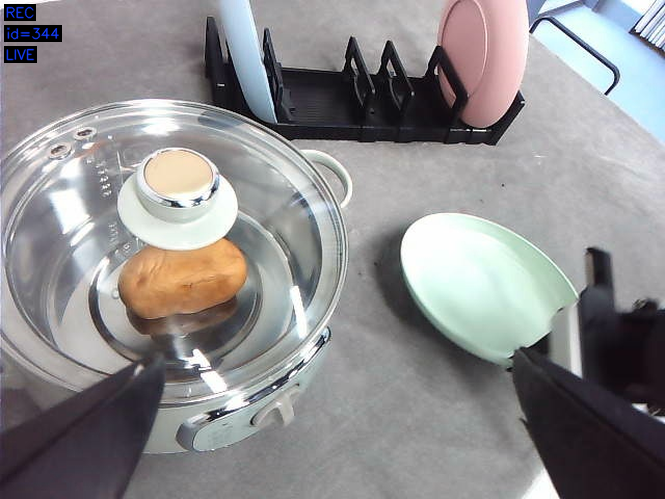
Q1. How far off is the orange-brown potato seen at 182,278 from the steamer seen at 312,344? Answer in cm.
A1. 11.1 centimetres

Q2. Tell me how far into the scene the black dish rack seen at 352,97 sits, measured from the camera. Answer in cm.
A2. 65.5 centimetres

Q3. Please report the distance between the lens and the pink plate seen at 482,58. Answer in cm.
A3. 57.5 centimetres

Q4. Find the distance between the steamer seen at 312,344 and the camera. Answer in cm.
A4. 32.2 centimetres

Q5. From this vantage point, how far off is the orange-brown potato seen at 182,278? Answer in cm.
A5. 35.0 centimetres

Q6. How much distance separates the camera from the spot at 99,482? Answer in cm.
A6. 8.2 centimetres

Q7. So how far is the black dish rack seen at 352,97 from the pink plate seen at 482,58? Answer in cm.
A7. 17.7 centimetres

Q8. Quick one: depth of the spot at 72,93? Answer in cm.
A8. 54.7 centimetres

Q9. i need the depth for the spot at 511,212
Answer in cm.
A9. 63.6 centimetres

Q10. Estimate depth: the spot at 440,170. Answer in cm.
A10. 64.5 centimetres

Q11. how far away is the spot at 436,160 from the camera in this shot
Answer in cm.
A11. 65.4 centimetres

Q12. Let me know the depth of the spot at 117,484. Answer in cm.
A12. 8.9 centimetres

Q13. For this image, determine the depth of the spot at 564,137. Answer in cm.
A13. 76.7 centimetres

